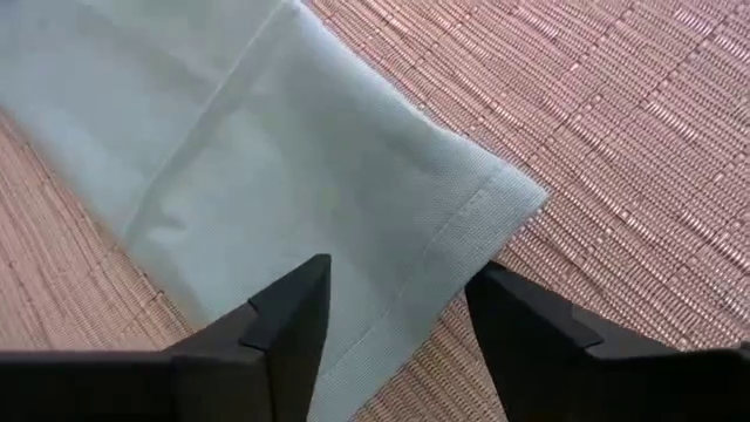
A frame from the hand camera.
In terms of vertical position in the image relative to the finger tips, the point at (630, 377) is further down.
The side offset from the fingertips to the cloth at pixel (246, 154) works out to 6.5 centimetres to the left.
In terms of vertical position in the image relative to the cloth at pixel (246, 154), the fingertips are further down.
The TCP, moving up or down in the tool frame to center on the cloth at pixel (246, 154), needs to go 2.2 centimetres up.
